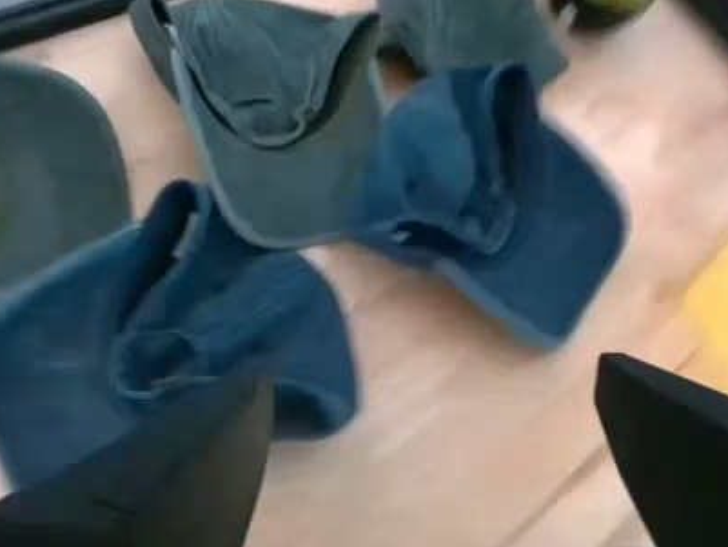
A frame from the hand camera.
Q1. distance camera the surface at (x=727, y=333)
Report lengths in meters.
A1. 0.511 m

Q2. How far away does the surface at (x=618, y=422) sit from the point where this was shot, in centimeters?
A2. 9.7 cm

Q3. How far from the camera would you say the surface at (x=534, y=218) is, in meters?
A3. 0.477 m

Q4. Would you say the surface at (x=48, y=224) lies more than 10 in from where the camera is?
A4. yes

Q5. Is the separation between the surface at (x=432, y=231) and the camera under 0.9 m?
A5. yes

